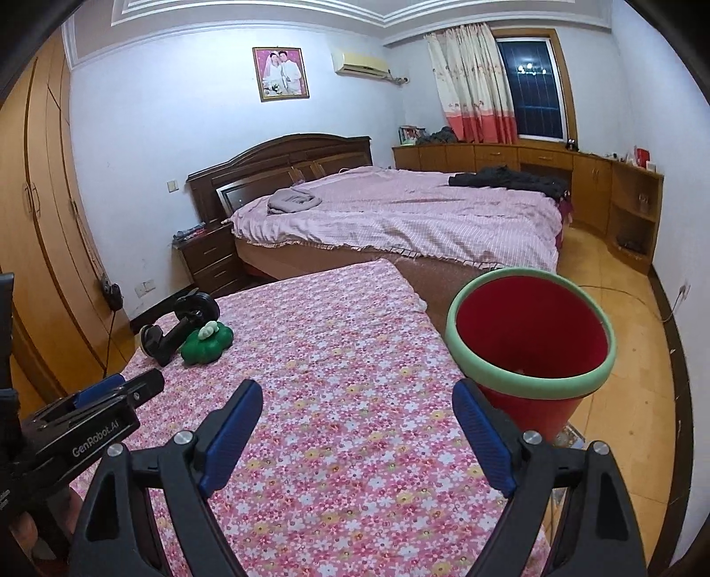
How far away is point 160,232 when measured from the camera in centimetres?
168.3

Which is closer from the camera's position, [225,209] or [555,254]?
[555,254]

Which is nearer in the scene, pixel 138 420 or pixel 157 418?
pixel 138 420

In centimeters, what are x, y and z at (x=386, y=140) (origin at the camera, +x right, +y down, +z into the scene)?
(40.2, -221.7, 308.7)

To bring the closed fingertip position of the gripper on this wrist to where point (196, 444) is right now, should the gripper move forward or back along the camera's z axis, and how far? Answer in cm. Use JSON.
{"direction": "back", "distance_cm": 6.3}

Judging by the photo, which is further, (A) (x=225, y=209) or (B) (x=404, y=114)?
(B) (x=404, y=114)

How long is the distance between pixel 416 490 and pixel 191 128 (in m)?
2.531

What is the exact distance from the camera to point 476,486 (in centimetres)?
16.5

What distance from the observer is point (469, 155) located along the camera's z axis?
8.373 feet

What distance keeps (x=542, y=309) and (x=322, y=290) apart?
389 millimetres

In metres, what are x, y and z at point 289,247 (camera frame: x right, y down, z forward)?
(-0.333, -0.304, 1.321)

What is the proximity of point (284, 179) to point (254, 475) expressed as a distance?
8.135 feet

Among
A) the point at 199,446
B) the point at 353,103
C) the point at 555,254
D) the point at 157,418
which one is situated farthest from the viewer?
the point at 353,103

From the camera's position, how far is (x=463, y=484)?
0.558 feet

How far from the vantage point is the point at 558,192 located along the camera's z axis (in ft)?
3.689

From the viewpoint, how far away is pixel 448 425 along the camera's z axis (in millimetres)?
222

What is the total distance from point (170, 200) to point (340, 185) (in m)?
1.414

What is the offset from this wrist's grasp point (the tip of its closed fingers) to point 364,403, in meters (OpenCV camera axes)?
(0.007, 0.061, 0.139)

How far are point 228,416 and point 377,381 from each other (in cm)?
22.2

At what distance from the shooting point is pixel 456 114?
248.5cm

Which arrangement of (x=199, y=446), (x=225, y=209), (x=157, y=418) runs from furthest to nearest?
(x=225, y=209) → (x=157, y=418) → (x=199, y=446)

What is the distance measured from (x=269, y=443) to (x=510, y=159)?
3155 millimetres

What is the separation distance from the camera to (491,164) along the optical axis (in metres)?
2.419

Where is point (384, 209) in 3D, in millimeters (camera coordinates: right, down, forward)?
(138, -472, 1244)

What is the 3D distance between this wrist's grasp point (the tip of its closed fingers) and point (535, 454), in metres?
0.088

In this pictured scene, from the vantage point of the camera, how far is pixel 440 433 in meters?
0.217

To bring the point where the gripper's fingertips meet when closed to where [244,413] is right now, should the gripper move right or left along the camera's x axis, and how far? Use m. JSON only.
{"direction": "left", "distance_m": 0.044}
